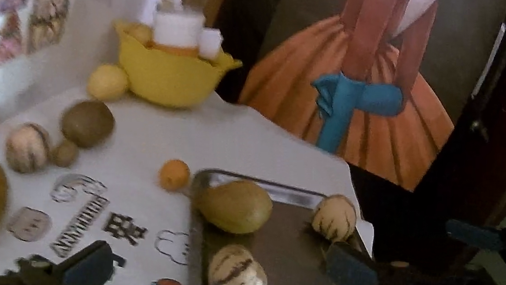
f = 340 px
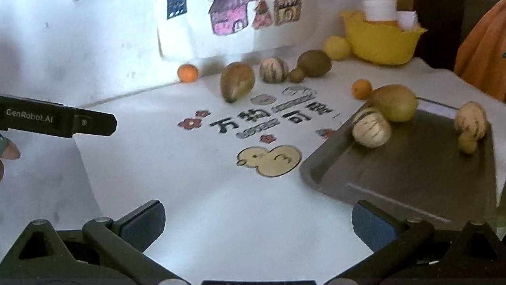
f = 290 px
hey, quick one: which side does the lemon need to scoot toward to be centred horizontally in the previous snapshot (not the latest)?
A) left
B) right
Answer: B)
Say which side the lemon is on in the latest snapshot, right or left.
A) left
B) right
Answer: B)
